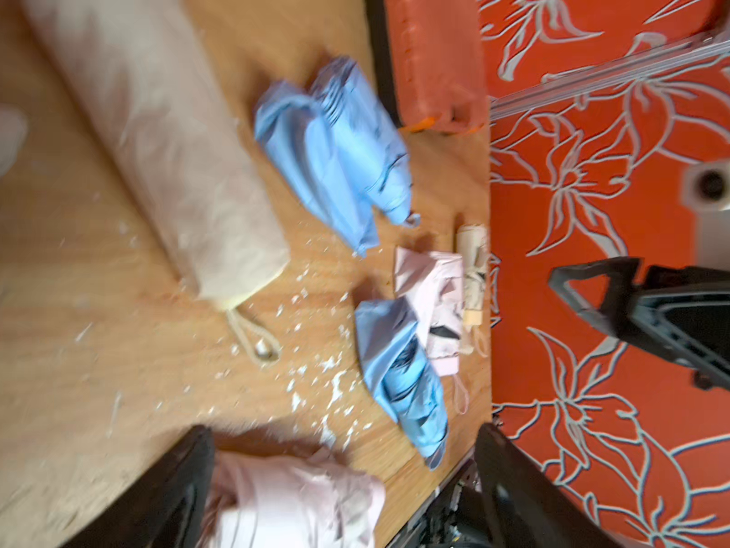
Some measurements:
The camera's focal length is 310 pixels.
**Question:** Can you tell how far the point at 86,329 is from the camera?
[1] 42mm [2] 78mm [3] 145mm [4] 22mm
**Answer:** [3] 145mm

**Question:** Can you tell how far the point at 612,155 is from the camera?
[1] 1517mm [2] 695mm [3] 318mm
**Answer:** [2] 695mm

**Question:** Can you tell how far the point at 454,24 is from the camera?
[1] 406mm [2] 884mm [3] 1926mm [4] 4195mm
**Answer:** [1] 406mm

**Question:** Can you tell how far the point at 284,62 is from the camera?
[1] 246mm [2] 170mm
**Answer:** [1] 246mm

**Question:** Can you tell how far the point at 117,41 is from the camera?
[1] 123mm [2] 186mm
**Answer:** [1] 123mm

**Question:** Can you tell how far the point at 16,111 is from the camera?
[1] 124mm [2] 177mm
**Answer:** [1] 124mm

